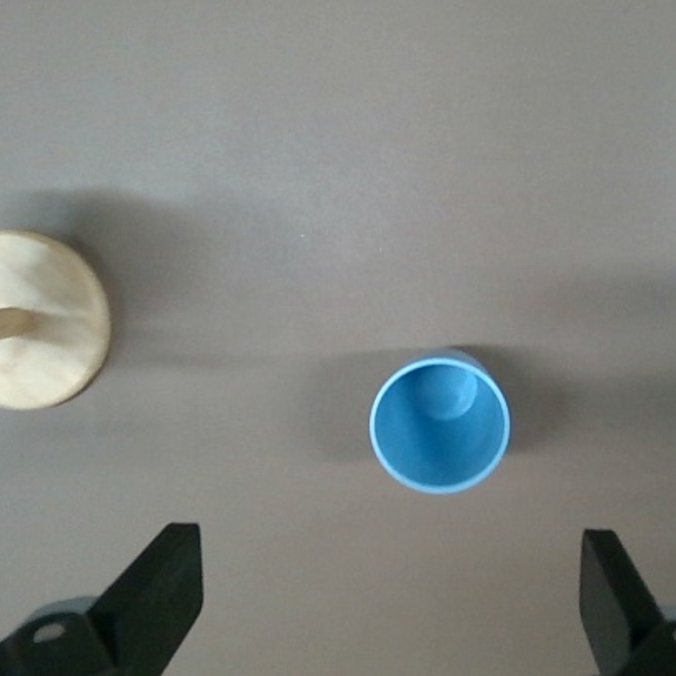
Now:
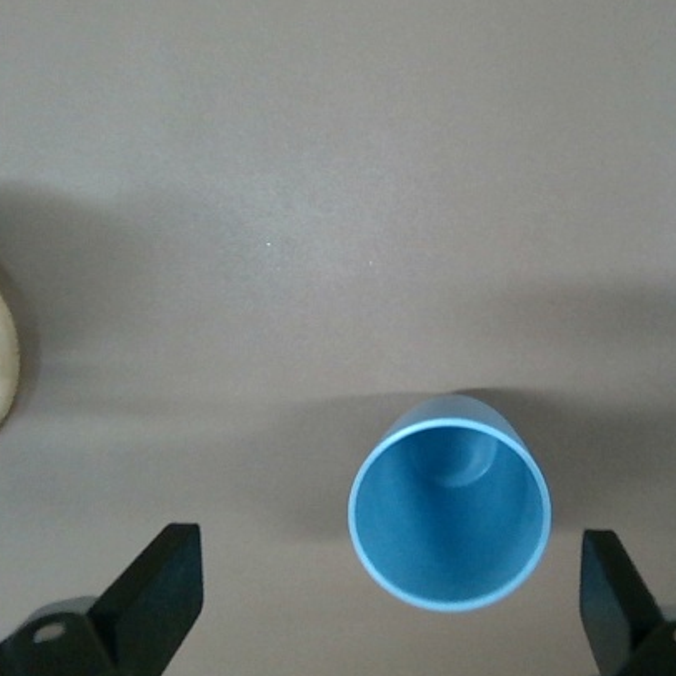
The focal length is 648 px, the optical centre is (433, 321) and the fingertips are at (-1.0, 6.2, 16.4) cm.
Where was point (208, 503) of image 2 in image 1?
[257, 435]
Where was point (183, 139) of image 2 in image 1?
[236, 154]
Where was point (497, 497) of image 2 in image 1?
[477, 423]
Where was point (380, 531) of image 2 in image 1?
[390, 440]
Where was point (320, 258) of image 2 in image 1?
[342, 247]
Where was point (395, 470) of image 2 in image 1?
[401, 402]
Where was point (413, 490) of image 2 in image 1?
[415, 417]
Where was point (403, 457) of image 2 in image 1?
[406, 393]
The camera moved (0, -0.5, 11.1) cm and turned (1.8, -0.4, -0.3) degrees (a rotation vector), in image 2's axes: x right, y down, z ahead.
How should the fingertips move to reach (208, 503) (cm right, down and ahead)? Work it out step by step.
Same point in image 1: (257, 435)
Lens distortion: small
With the camera's turn undone = (257, 435) rotated by (-1.8, 0.4, 0.3) degrees = (260, 455)
Parallax in x = 260 - 208 = 52 px
Pixels from centre = 260 - 433 = -173 px
Depth = (focal length × move right - pixels from centre × move ahead) / parallax = (648 × 0 - (-173) × 11.1) / 52 = (0 - (-1920.3)) / 52 = 1920.3 / 52 = 36.9 cm
Right of the camera = (x - centre x) × depth / focal length = (208 - 433) × 36.9 / 648 = -12.8 cm
Down from the camera = (y - centre y) × depth / focal length = (503 - 321) × 36.9 / 648 = 10.4 cm
From the fingertips = (right, down, depth) - fingertips = (-12.8, 10.4, 36.9) - (-1.0, 6.2, 16.4) = (-11.8, 4.2, 20.5) cm
Between the fingers? no
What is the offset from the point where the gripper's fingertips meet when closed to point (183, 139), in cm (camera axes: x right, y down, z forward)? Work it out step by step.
Same point in image 1: (236, 154)
Lens distortion: small
With the camera's turn undone = (236, 154) rotated by (-1.8, 0.4, 0.3) degrees = (243, 175)
Parallax in x = 243 - 183 = 60 px
Pixels from centre = 243 - 433 = -190 px
Depth = (focal length × move right - pixels from centre × move ahead) / parallax = (648 × 0 - (-190) × 11.1) / 60 = (0 - (-2109)) / 60 = 2109 / 60 = 35.1 cm
Right of the camera = (x - centre x) × depth / focal length = (183 - 433) × 35.1 / 648 = -13.5 cm
Down from the camera = (y - centre y) × depth / focal length = (139 - 321) × 35.1 / 648 = -9.9 cm
From the fingertips = (right, down, depth) - fingertips = (-13.5, -9.9, 35.1) - (-1.0, 6.2, 16.4) = (-12.5, -16.1, 18.7) cm
Between the fingers? no
